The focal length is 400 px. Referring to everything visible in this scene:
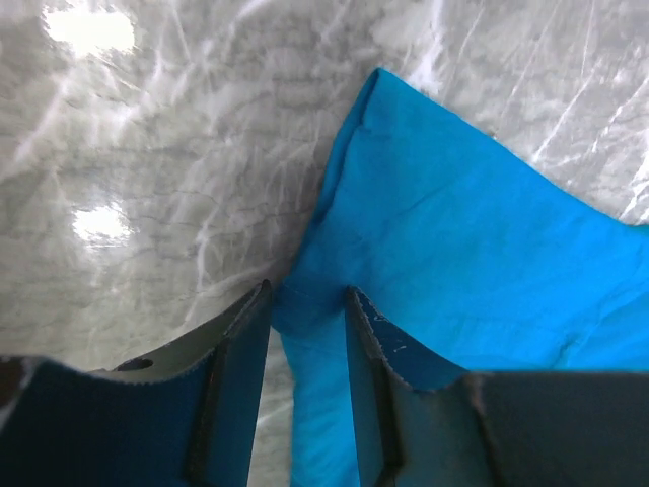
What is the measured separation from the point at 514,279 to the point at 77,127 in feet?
0.59

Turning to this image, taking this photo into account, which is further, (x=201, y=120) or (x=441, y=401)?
(x=201, y=120)

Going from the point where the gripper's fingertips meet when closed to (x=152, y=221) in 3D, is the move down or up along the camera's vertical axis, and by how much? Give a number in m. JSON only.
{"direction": "up", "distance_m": 0.026}

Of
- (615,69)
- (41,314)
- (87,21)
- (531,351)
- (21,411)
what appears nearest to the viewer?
(21,411)

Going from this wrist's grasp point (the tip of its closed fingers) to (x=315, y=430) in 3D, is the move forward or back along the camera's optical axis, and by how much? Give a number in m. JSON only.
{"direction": "forward", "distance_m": 0.041}

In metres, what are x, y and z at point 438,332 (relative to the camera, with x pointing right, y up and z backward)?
(0.054, -0.040, -0.184)

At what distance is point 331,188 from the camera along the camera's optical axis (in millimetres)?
143

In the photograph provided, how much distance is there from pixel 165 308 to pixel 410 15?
131 mm

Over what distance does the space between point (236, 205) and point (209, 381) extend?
7.6 cm

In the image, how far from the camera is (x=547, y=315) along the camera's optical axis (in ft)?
0.65

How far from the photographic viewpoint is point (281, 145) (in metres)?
0.13

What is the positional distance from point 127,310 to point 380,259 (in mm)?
97

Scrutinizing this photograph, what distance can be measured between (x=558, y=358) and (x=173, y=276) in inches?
7.89

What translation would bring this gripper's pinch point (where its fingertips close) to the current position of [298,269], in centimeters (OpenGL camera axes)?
(-0.3, 0.9, -0.4)

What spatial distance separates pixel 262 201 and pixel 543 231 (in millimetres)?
125

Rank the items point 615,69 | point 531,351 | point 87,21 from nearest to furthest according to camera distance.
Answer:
point 87,21 → point 615,69 → point 531,351

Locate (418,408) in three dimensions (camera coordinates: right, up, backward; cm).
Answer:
(1.1, -1.9, -4.7)

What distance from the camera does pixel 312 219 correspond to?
0.15 metres

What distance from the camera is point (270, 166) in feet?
0.44

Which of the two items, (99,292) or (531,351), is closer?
(99,292)

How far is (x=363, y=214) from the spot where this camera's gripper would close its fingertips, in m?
0.04

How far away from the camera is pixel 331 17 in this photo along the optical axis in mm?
121

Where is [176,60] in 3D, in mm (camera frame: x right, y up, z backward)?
(-42, 54, -114)

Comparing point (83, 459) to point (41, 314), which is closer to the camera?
point (83, 459)

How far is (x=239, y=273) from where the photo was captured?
14.8cm

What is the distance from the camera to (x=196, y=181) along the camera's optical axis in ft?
0.43

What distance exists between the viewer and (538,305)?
7.62 inches
